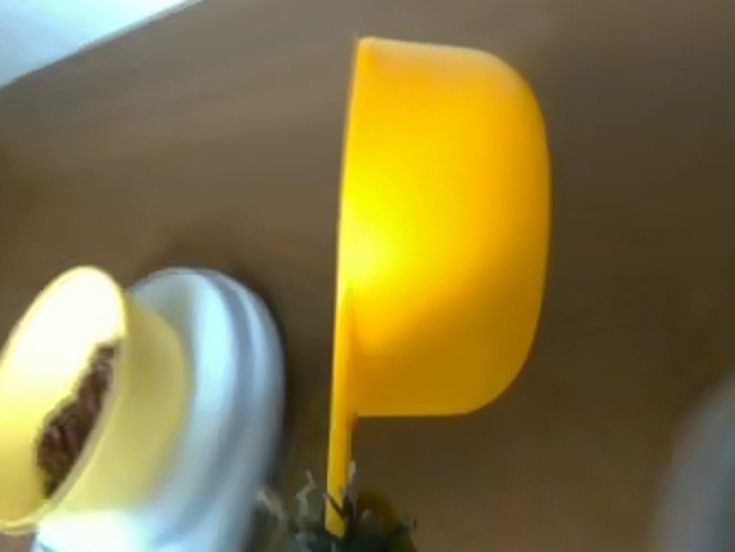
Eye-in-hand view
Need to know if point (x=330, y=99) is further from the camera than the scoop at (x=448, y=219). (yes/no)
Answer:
Yes
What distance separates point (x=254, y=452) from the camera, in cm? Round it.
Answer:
32 centimeters
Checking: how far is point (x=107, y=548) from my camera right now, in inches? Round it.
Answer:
13 inches
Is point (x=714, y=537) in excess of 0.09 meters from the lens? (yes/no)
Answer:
Yes
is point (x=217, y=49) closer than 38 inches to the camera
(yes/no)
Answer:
Yes
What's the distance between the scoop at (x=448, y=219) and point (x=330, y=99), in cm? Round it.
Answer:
33 centimeters
